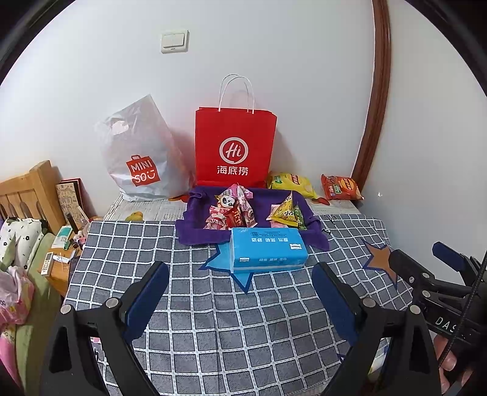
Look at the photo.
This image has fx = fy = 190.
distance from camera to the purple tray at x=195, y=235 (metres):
0.407
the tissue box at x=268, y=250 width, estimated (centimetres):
9.2
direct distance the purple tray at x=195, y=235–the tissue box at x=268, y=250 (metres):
0.164
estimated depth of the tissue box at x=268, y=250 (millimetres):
359
